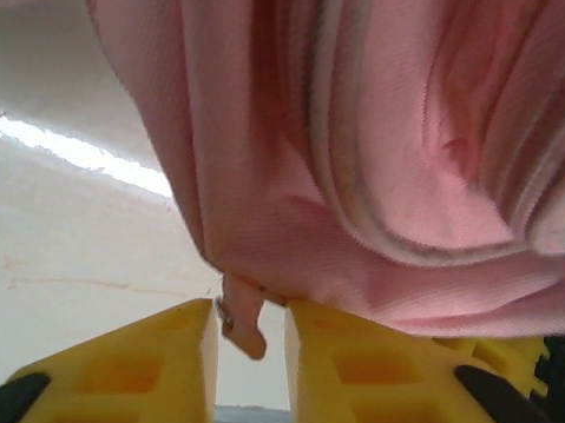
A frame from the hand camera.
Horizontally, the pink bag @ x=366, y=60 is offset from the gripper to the right.
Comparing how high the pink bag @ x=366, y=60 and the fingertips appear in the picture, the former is higher.
